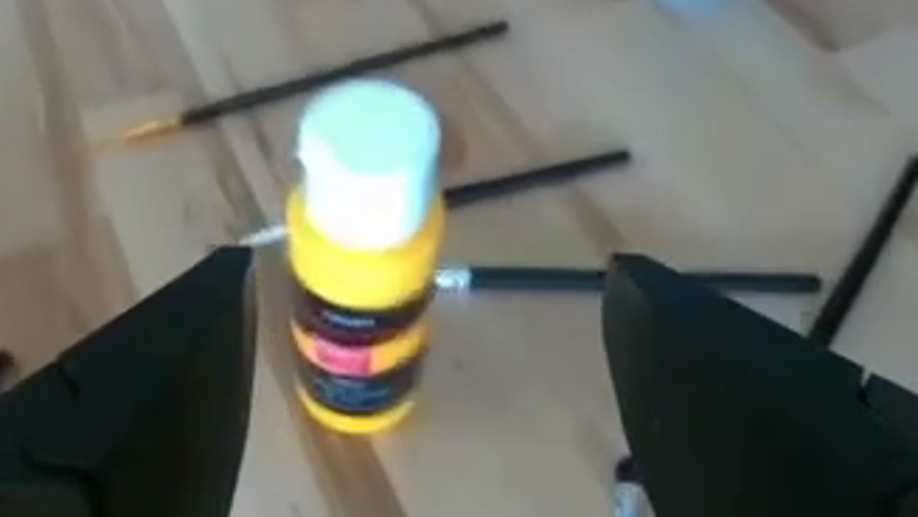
Query: How far is the white cap at column 366, row 139 from where the picture was taken in centimetres? Format: JSON
Result: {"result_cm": 17.3}
Query: Would the white cap at column 366, row 139 make it through a 5 cm-wide passage? Format: JSON
Result: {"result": true}
